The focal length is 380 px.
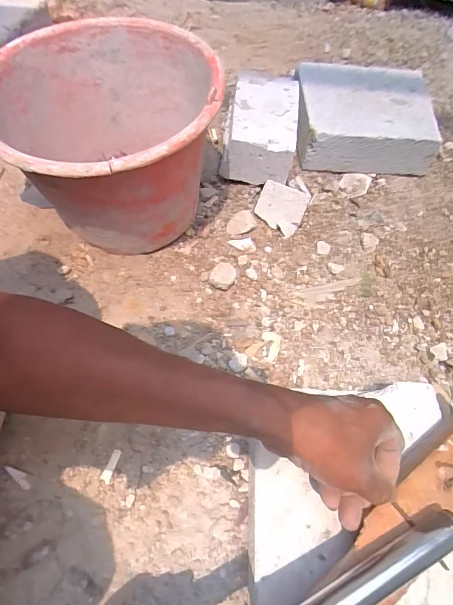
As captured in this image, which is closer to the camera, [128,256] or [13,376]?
[13,376]

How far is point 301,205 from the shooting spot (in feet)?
1.921

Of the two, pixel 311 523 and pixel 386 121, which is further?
pixel 386 121

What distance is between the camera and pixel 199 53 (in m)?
0.462

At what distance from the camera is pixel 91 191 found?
399 mm

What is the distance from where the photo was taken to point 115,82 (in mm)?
550

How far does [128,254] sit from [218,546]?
1.269 feet

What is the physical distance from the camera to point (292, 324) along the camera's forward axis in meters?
0.523

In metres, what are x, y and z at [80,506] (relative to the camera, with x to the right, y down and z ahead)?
(-0.158, 0.222, 0.416)

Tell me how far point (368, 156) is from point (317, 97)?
12.4cm

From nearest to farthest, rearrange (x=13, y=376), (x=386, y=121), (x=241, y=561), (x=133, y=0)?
1. (x=13, y=376)
2. (x=241, y=561)
3. (x=386, y=121)
4. (x=133, y=0)

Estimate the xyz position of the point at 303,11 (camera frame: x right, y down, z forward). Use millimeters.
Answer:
(170, -645, 855)

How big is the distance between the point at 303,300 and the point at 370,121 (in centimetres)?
30.8

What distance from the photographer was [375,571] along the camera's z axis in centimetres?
28.1

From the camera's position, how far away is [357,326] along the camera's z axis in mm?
522

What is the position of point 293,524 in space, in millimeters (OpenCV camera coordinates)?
(62, 205, 353)

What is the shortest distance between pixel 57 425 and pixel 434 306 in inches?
20.38

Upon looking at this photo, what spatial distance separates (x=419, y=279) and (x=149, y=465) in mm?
448

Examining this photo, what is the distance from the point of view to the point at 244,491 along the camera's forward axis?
0.433 meters

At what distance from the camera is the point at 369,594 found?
0.273 metres

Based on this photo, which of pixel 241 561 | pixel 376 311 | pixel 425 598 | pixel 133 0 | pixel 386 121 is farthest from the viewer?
pixel 133 0

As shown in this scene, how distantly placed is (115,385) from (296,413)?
0.429 ft

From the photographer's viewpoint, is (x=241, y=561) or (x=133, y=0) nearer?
(x=241, y=561)
